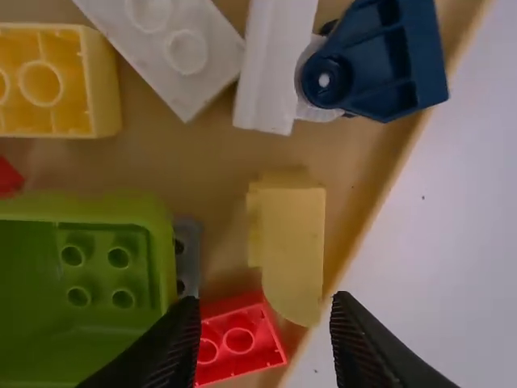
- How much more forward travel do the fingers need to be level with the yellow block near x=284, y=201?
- Around 1.3 cm.
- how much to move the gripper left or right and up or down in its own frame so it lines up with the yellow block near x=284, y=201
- Right 0.5 cm and up 3.0 cm.
